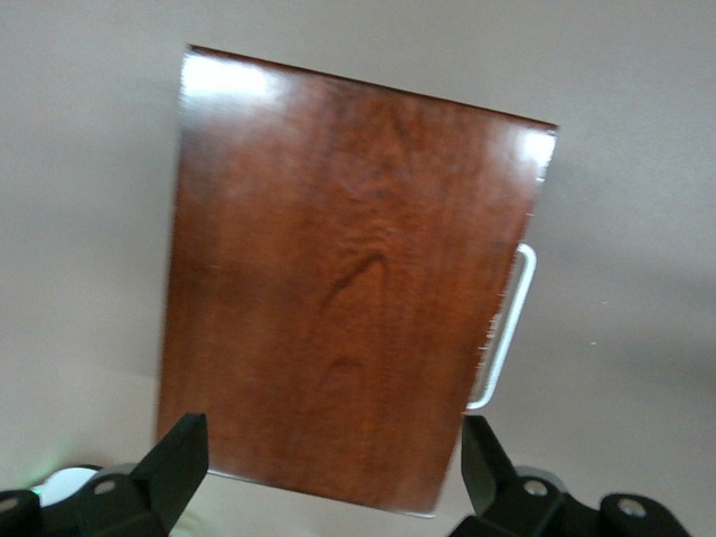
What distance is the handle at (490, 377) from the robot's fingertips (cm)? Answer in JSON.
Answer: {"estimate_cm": 44.9}
